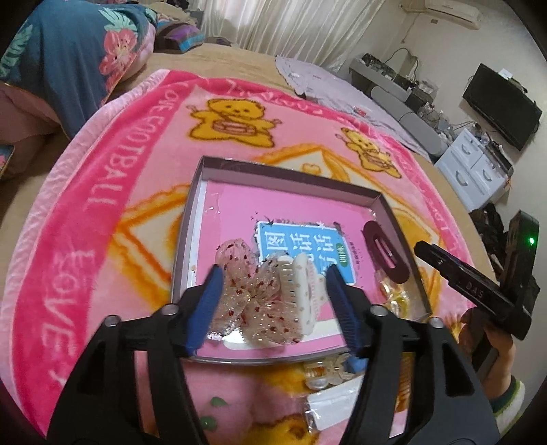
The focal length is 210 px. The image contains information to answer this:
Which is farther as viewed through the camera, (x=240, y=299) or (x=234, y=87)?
(x=234, y=87)

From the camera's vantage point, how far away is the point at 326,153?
0.43 metres

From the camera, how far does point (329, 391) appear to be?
13.7 centimetres

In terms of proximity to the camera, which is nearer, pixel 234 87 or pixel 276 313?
pixel 276 313

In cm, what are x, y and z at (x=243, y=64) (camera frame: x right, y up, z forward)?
(-13.5, 71.8, 79.0)

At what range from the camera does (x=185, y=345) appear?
0.190 ft

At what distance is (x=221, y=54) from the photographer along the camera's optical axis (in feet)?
2.75

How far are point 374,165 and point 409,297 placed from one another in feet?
1.16

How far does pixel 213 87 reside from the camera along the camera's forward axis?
0.45 m

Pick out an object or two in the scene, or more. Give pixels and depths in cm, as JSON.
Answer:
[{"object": "maroon clip", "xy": [385, 252], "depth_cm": 26.3}, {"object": "sheer red-dotted bow", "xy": [250, 298], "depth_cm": 16.8}, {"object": "shallow grey box", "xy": [191, 219], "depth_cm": 21.8}]

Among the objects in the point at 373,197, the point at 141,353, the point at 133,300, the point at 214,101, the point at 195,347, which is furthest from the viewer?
the point at 214,101

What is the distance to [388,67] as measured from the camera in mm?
2017

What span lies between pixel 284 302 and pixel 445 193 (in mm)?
831

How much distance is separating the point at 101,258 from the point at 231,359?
6.55 inches

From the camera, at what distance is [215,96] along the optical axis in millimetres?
451

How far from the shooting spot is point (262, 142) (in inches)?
14.60

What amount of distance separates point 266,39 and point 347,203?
2.50 m

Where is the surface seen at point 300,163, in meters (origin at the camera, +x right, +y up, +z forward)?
(0.050, 0.098, 0.368)
